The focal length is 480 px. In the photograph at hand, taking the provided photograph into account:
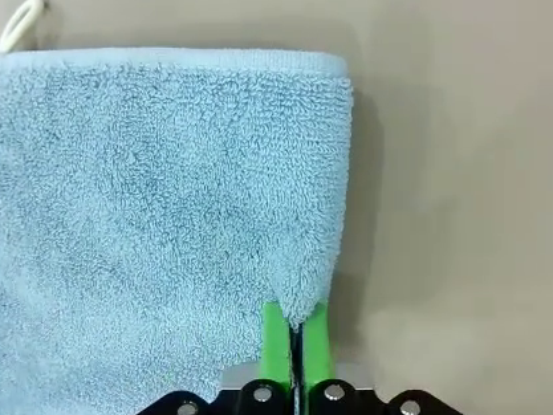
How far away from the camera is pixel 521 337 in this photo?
0.482 feet

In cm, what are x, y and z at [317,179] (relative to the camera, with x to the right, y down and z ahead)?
(1.2, -0.8, 14.4)

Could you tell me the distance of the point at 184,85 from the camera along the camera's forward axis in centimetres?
15.1

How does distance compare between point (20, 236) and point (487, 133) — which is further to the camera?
point (20, 236)

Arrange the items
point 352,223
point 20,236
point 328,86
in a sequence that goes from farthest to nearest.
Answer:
point 20,236
point 352,223
point 328,86

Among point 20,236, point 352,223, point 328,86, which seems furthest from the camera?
point 20,236

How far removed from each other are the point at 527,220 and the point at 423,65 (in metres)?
0.06

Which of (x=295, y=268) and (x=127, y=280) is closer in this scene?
(x=295, y=268)

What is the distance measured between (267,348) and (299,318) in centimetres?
2.0

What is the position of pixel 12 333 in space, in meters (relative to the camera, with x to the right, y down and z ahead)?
(-0.118, 0.056, 0.187)

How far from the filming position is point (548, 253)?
0.14 metres

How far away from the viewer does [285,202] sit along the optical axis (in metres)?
0.15

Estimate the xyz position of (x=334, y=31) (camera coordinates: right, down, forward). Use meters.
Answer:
(0.019, -0.058, 0.150)

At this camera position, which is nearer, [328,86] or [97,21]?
[328,86]

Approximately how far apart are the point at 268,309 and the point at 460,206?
0.229 feet

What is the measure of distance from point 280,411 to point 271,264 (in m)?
0.06

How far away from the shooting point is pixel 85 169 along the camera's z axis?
0.555ft

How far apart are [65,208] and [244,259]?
0.08 m

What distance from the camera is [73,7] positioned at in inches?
7.15

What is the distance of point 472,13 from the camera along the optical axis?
13.5 centimetres

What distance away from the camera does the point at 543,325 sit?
5.66 inches

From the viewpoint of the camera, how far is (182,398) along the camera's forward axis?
107 mm

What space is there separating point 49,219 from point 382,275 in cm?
12.9
